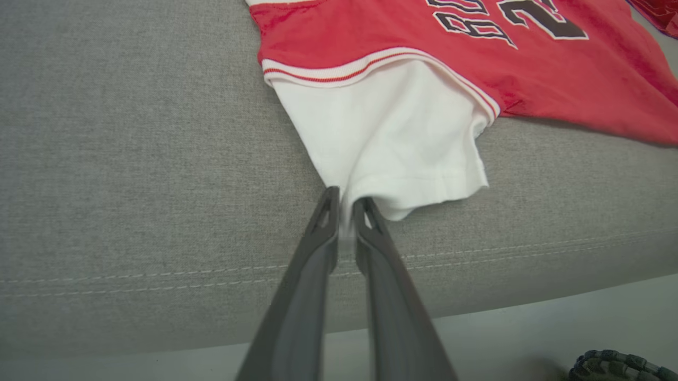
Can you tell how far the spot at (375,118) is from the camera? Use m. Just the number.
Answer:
0.140
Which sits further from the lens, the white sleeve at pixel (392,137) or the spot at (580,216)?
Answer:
spot at (580,216)
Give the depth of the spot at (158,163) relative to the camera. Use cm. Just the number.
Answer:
13.1
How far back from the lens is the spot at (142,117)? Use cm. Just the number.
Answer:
13.6
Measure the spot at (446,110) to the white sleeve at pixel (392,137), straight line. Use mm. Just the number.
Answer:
45
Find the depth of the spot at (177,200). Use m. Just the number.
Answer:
0.128
